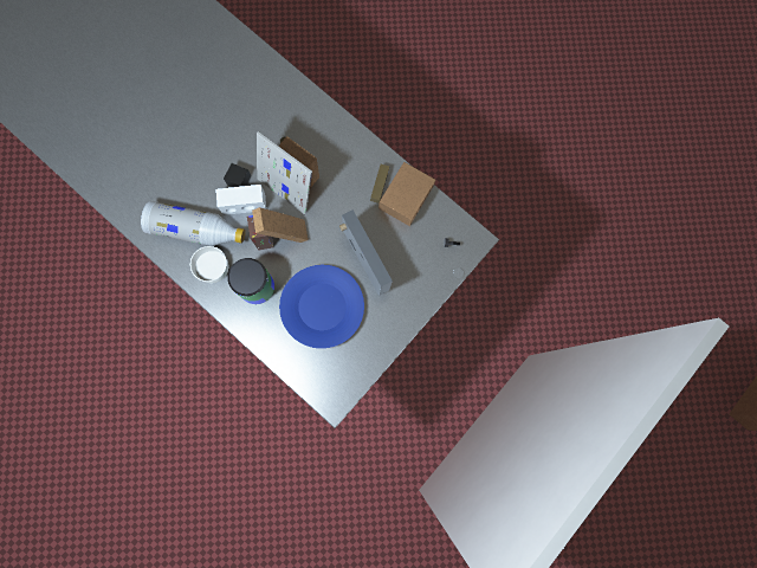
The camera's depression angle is 79 degrees.
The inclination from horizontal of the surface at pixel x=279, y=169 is 76 degrees.
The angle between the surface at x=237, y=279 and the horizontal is 1 degree.
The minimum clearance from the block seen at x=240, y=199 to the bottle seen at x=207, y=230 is 10 mm.
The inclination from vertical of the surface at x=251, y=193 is 90 degrees.
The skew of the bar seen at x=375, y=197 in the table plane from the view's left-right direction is 75 degrees.
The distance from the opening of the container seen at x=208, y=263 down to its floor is 28 mm.
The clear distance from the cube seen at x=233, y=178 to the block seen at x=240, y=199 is 9 mm.
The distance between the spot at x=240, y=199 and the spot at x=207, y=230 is 91 mm.
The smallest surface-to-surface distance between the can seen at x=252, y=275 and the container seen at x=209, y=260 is 28 mm.
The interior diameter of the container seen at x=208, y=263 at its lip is 70 mm.
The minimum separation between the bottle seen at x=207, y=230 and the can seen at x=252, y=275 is 52 mm.
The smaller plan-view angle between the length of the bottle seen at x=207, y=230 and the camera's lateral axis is 11 degrees.
